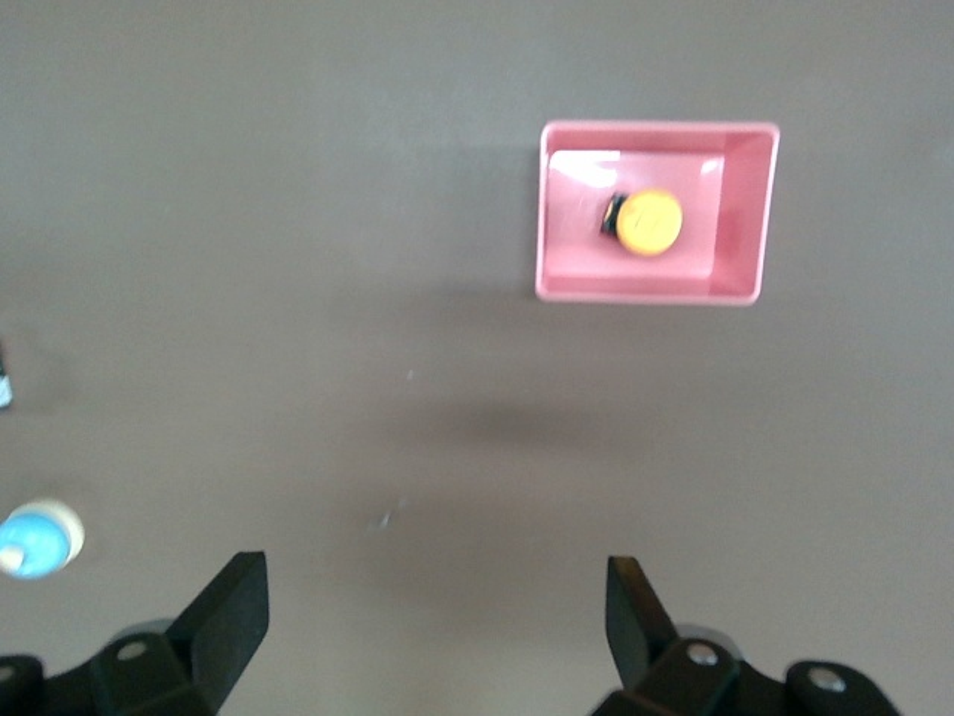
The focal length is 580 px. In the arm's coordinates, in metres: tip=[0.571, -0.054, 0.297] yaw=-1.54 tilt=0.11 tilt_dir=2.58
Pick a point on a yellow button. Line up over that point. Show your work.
Yellow button: at (650, 223)
Spot straight below the gripper: (487, 355)
Error right in the image ≈ 0.104 m
Error up in the image ≈ 0.100 m
Image right, in the arm's axes = (cos(yaw), sin(yaw)) = (cos(-1.54), sin(-1.54)) = (0.031, -1.000)
Image up, in the arm's axes = (-sin(yaw), cos(yaw)) = (1.000, 0.031)
Move = error right × image right + error up × image up = 0.104 × (0.031, -1.000) + 0.100 × (1.000, 0.031) = (0.103, -0.101) m
Target = tip + move = (0.571, -0.054) + (0.103, -0.101) = (0.674, -0.155) m
Length of the move = √(0.103² + (-0.101)²) = 0.144 m
Already lined up (within 0.02 m)? 0.144 ≥ 0.02, so no
